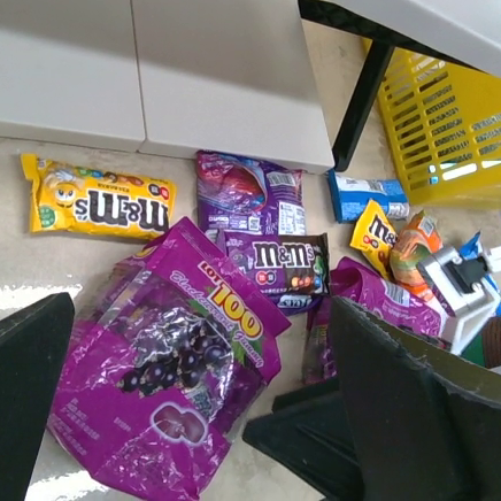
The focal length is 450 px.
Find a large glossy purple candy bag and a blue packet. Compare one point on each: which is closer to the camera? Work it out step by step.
Large glossy purple candy bag: pixel (171, 357), depth ≈ 28.6 cm
Blue packet: pixel (352, 195), depth ≈ 51.8 cm
Depths: 28.6 < 51.8
Answer: large glossy purple candy bag
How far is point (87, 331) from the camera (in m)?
0.274
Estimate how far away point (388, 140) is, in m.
0.625
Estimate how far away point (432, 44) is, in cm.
28.8
